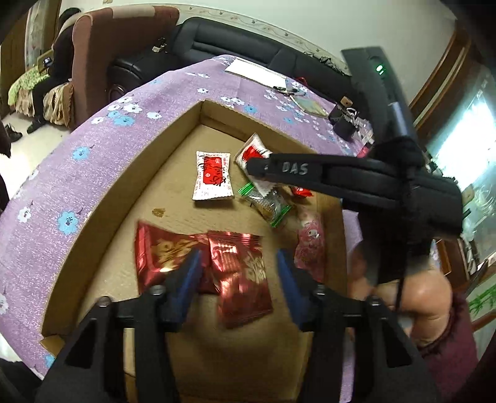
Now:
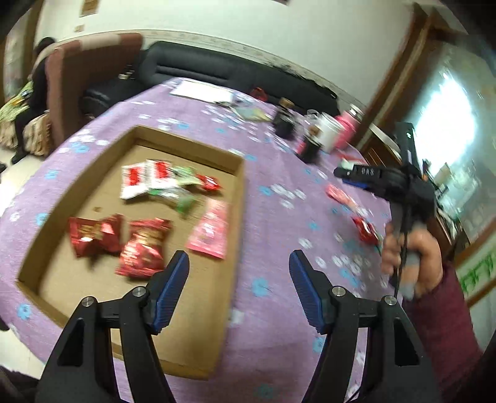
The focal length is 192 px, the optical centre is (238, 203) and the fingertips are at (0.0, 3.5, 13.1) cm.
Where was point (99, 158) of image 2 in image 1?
[162, 136]
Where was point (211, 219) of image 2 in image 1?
[314, 238]
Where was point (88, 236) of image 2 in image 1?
[170, 263]
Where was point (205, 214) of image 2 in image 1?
[304, 229]
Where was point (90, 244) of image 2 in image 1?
[171, 275]
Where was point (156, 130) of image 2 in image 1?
[229, 109]
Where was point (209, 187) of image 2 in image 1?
[297, 191]
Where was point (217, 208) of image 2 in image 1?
[317, 222]
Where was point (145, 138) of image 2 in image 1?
[213, 116]
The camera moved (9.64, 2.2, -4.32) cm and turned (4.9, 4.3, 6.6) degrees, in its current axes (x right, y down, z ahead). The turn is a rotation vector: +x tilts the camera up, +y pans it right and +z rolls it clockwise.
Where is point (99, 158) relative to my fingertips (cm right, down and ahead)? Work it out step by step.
Same point in image 1: (162, 136)
Lens distortion: too large to triangulate
Depth ≈ 20.5 cm
Right of the camera ≈ -18.8 cm
Down from the camera ≈ -6.1 cm
Offset = (right, down, depth) − fingertips = (-18.8, -6.1, 20.5) − (0.0, 3.5, 13.1) = (-18.8, -9.6, 7.4) cm
Is that point where the fingertips would close? no
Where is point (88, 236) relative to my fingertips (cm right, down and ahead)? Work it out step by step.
Same point in image 1: (170, 263)
Lens distortion: too large to triangulate
Depth ≈ 14.0 cm
Right of the camera ≈ -14.4 cm
Down from the camera ≈ 3.2 cm
Offset = (right, down, depth) − fingertips = (-14.4, 3.2, 14.0) − (0.0, 3.5, 13.1) = (-14.4, -0.3, 0.9) cm
Is that point where the fingertips would close? no
